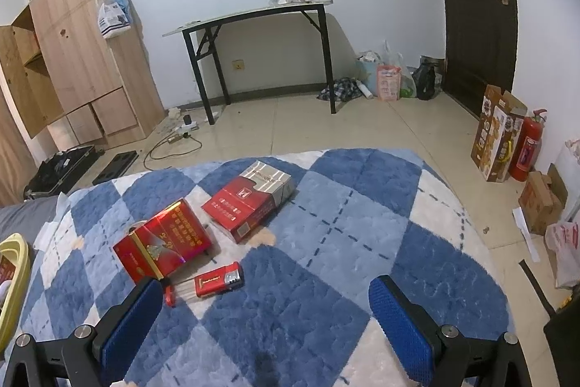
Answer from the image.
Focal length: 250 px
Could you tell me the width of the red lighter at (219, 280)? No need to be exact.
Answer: 0.02 metres
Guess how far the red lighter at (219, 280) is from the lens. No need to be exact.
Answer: 0.21 metres
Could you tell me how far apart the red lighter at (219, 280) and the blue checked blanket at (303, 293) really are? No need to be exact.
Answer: 0.07 metres
